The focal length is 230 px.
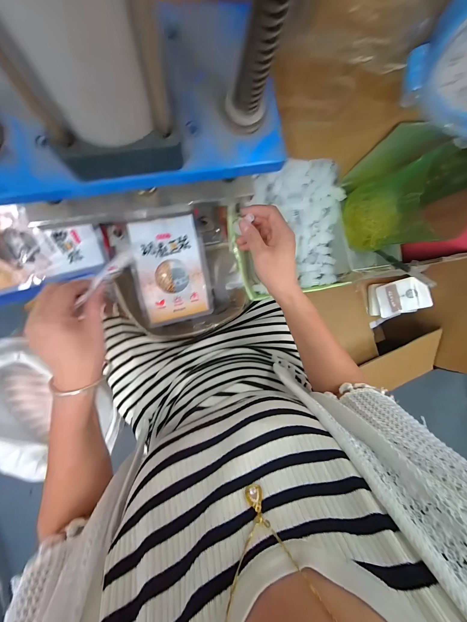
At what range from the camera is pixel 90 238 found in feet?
1.16

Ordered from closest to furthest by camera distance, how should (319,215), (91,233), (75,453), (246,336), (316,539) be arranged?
(316,539) → (75,453) → (91,233) → (319,215) → (246,336)

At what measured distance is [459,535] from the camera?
0.476 feet

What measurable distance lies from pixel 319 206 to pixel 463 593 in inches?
16.39

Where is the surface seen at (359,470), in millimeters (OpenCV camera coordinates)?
(104, 132, 193)

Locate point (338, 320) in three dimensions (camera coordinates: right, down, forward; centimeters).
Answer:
(44.2, 4.0, 97.9)

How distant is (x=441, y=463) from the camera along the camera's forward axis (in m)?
0.19

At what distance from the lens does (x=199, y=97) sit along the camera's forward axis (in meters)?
0.17

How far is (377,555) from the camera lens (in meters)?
0.15

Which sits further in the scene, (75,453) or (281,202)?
(281,202)

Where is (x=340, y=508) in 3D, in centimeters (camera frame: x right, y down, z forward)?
(8.1, 15.1, 17.8)

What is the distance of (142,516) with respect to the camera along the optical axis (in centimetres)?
19.3

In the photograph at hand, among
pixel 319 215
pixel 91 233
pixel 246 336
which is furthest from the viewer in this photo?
pixel 246 336

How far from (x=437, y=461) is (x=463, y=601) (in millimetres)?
82

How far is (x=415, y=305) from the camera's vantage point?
91.6 cm

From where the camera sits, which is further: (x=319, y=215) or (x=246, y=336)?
(x=246, y=336)

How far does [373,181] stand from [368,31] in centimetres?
20.9

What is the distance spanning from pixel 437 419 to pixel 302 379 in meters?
1.21

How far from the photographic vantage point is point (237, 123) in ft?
0.58

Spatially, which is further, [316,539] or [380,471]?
[380,471]

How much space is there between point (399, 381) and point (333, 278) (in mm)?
1013

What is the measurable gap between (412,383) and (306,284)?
1078 millimetres

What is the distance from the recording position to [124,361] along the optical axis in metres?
0.48
